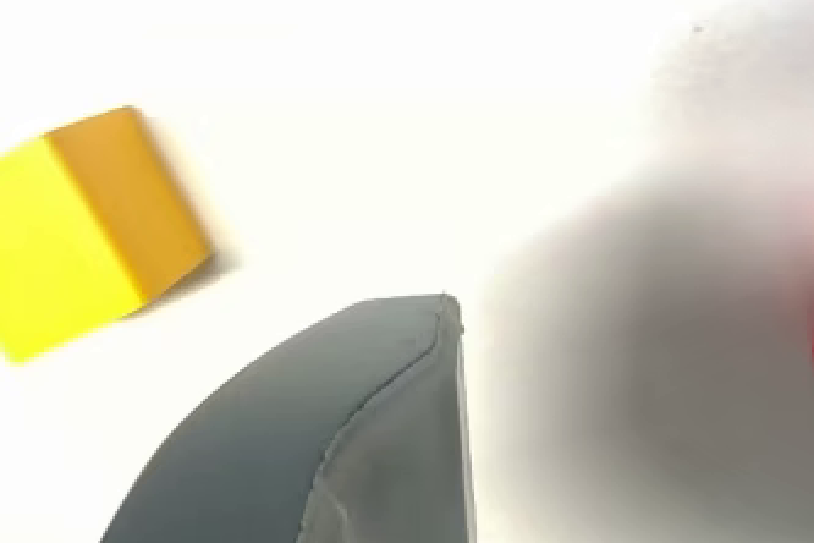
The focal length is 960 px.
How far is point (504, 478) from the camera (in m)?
0.26
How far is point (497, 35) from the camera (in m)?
0.21
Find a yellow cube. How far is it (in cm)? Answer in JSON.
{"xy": [72, 231], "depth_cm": 20.0}
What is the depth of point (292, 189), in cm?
23.1
